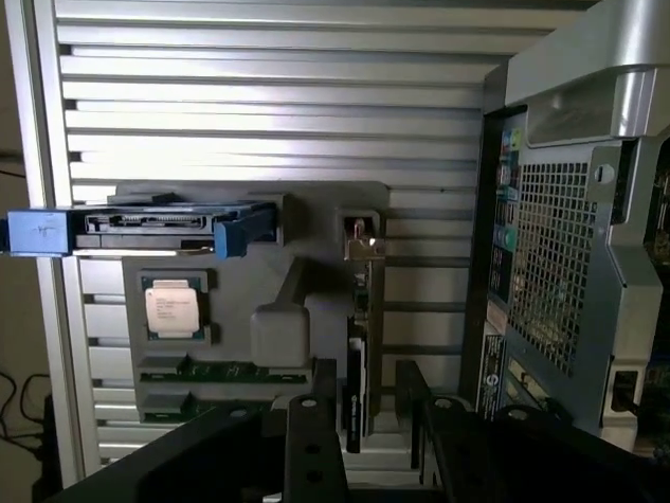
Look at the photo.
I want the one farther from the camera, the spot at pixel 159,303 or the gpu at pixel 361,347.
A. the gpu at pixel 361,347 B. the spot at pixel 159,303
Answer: B
